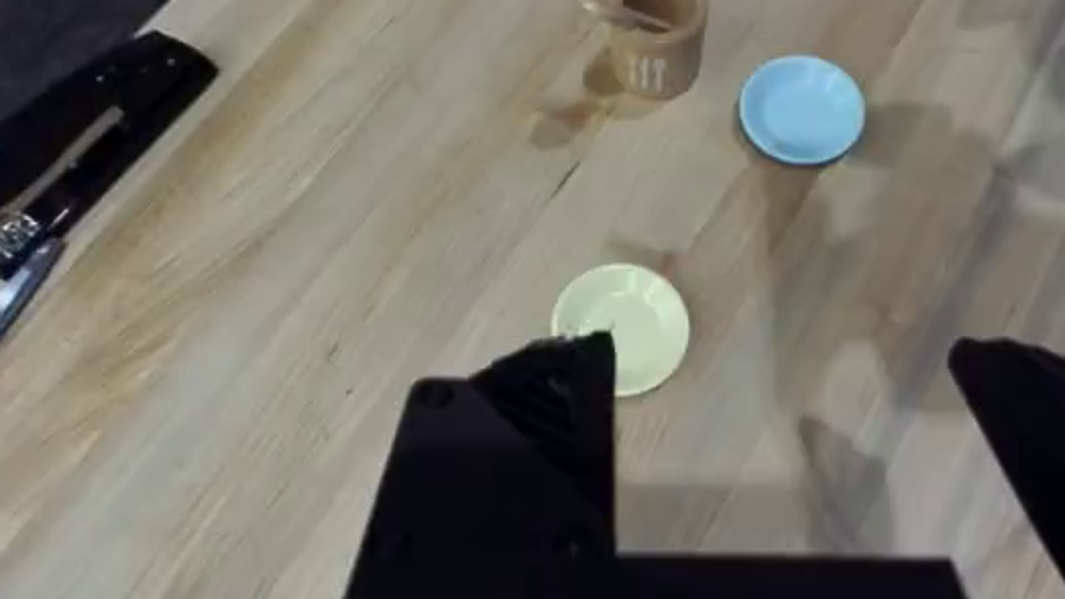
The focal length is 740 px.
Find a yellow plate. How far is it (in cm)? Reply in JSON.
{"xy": [620, 302], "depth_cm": 43.7}
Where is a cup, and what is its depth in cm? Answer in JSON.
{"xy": [652, 53], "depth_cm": 44.7}
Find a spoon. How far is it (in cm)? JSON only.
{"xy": [620, 17], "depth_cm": 44.3}
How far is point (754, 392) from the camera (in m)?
0.423
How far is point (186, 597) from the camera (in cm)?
39.1
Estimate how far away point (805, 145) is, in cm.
46.9
